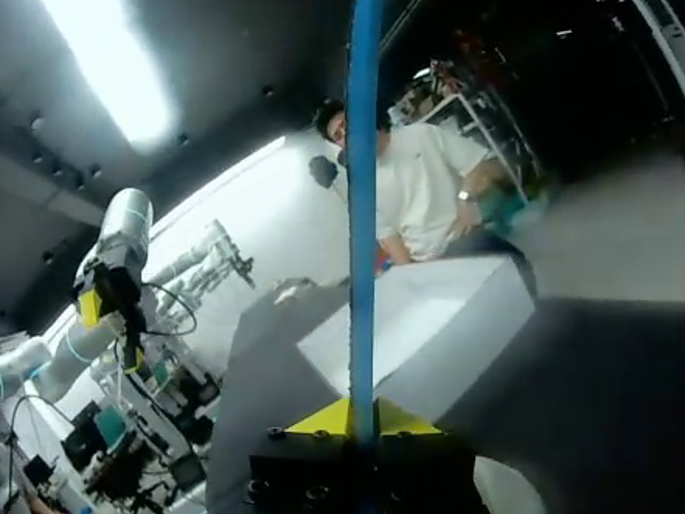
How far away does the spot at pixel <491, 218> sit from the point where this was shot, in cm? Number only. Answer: 299.1
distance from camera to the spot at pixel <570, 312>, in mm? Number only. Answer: 354
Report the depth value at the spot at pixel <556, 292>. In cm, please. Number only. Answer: 162.7
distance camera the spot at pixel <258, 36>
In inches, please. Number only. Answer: 123.8
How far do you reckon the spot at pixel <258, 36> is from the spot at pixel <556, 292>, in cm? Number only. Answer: 391.6
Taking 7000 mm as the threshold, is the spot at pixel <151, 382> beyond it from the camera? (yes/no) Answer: No.
